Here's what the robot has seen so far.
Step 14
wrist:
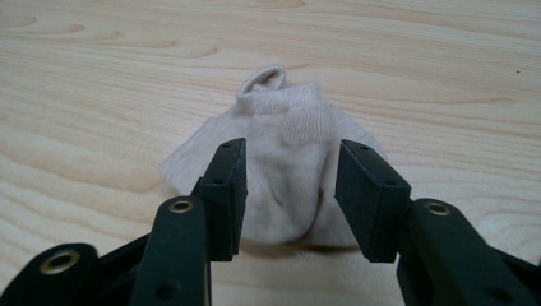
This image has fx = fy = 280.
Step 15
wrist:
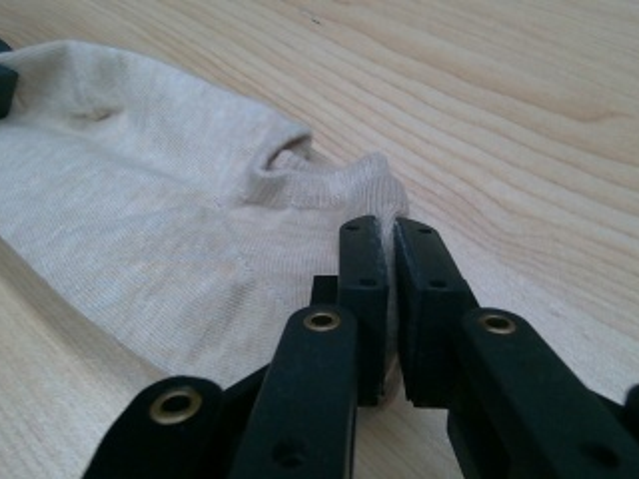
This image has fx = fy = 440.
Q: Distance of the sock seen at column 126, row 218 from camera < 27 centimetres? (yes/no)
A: yes
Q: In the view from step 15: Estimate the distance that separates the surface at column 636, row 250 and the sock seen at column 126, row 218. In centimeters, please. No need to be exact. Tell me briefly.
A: Close to 15 centimetres.
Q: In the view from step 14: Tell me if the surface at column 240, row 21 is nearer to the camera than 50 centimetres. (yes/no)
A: yes
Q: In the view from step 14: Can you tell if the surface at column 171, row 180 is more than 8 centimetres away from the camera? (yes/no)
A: yes
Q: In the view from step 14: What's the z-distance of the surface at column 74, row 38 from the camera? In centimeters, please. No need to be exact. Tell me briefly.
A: Somewhere near 21 centimetres.
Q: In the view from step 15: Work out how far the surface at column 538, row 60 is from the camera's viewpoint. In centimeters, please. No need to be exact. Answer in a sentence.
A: Its depth is about 18 centimetres.
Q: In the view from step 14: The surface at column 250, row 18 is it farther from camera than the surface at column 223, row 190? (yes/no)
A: yes
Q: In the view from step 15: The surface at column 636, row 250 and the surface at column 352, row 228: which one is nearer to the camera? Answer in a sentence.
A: It's the surface at column 352, row 228.
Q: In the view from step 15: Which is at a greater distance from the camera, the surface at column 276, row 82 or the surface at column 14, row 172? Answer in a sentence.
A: The farther one is the surface at column 276, row 82.
